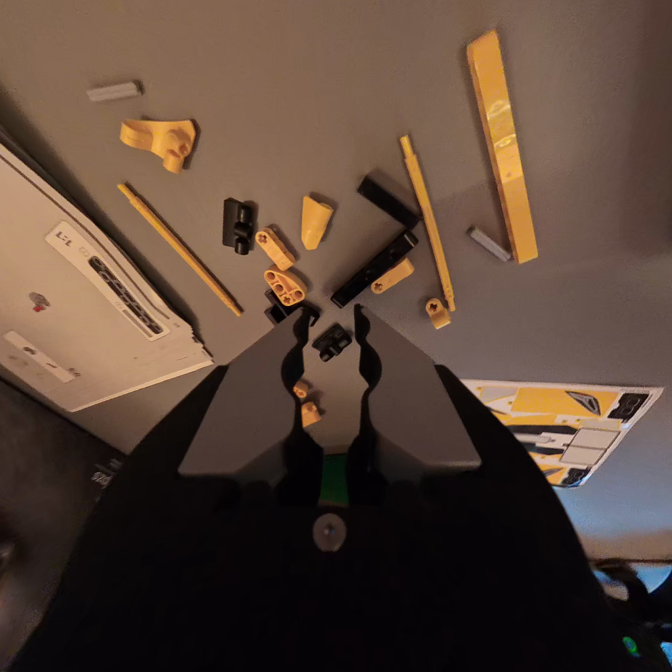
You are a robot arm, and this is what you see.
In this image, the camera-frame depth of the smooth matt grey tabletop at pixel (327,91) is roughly 4.4 in.
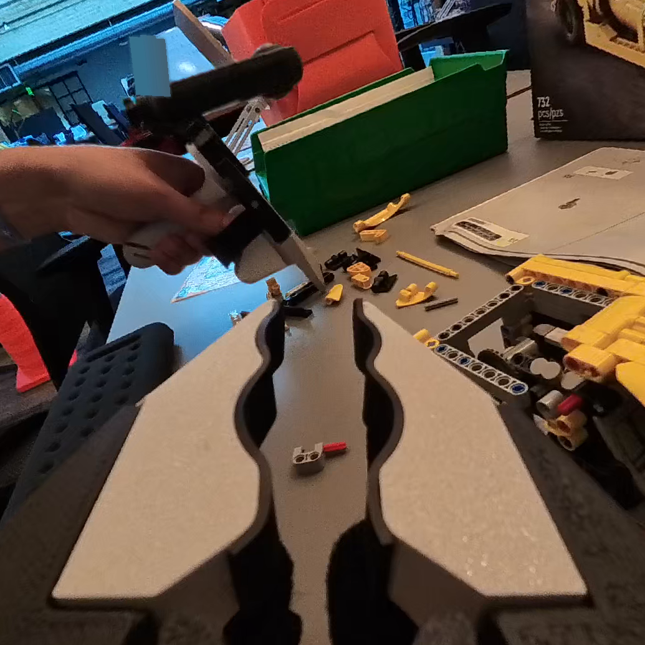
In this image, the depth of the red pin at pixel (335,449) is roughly 10.2 in.
